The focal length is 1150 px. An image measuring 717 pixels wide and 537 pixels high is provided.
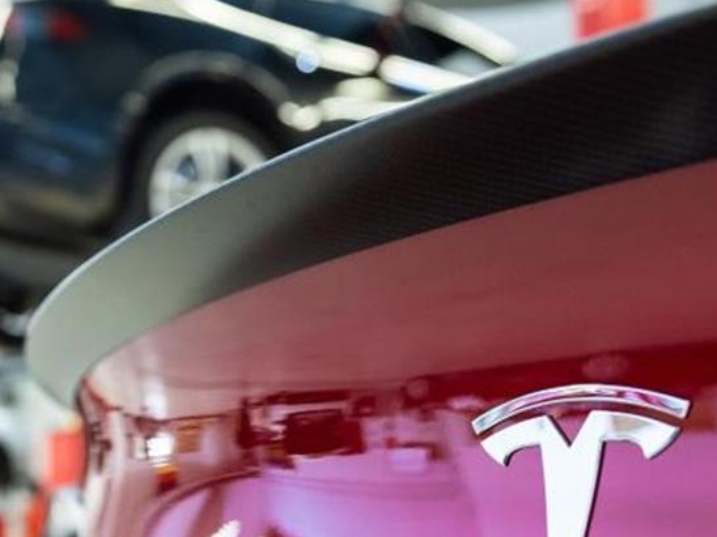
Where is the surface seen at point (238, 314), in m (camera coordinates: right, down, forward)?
(-0.08, 0.03, 0.74)

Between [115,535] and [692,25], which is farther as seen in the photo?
[115,535]

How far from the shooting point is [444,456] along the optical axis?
23.4 inches

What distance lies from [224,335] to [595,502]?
312 mm

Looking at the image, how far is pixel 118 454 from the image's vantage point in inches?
35.7

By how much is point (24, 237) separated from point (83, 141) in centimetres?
36

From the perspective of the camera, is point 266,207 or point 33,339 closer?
point 266,207

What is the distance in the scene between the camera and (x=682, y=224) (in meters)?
0.51

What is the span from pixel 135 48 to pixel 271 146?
0.56m

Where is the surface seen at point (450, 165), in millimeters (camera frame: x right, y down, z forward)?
(46, -52, 596)

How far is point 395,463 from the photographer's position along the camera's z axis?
2.04ft

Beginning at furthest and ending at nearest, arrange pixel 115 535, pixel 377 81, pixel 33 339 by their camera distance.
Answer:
pixel 377 81 → pixel 33 339 → pixel 115 535

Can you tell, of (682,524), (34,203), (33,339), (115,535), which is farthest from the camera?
(34,203)

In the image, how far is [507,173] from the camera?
572 mm

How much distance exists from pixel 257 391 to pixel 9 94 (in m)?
3.02

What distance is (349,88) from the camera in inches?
172

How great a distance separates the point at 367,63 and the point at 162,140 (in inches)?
42.1

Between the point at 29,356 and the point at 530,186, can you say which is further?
the point at 29,356

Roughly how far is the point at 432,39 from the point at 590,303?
443 cm

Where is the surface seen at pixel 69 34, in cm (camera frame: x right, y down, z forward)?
(-92, -75, 366)

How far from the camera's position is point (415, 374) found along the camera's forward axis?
24.3 inches

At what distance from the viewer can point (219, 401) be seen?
757 mm

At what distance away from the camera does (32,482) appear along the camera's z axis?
1121 centimetres
